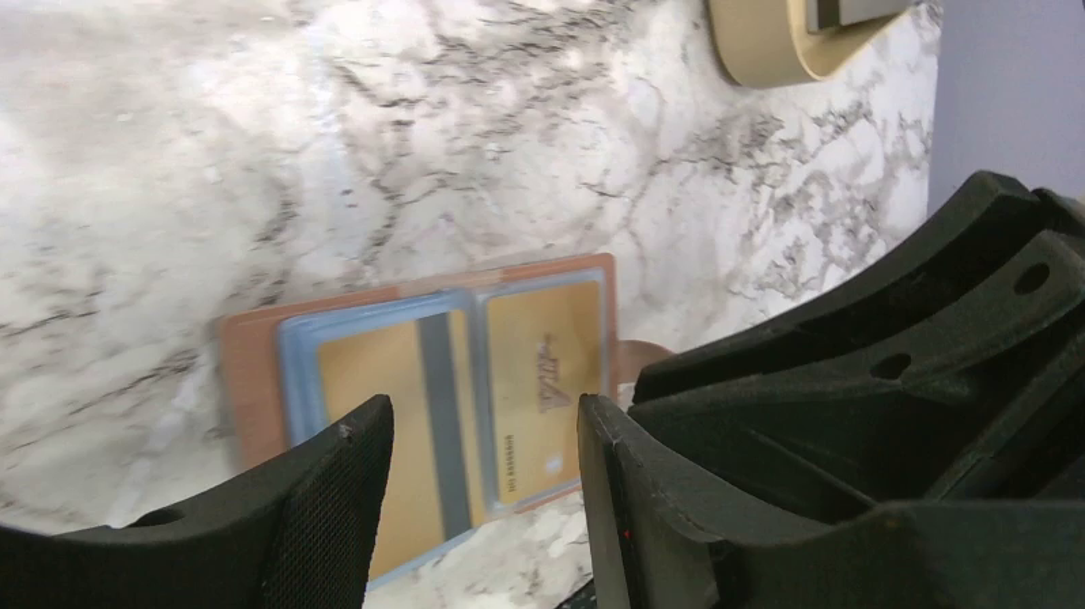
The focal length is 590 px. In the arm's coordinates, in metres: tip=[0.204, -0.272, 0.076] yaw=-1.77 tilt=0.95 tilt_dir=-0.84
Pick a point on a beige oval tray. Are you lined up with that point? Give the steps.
Beige oval tray: at (774, 55)
Spot straight below the gripper: (383, 371)
Gap right in the picture ≈ 0.205 m
Gap up in the picture ≈ 0.129 m
Picture right, in the arm's axes = (cos(yaw), sin(yaw)) = (cos(-1.77), sin(-1.77)) = (-0.198, -0.980)
Picture up, in the arm's axes = (-sin(yaw), cos(yaw)) = (0.980, -0.198)
Move = gap right × picture right + gap up × picture up = 0.205 × (-0.198, -0.980) + 0.129 × (0.980, -0.198) = (0.086, -0.226) m
Goal = tip + move = (0.204, -0.272) + (0.086, -0.226) = (0.290, -0.498) m
Length of the move = √(0.086² + (-0.226)²) = 0.242 m
Lined up (within 0.02 m)? 0.242 ≥ 0.02, so no
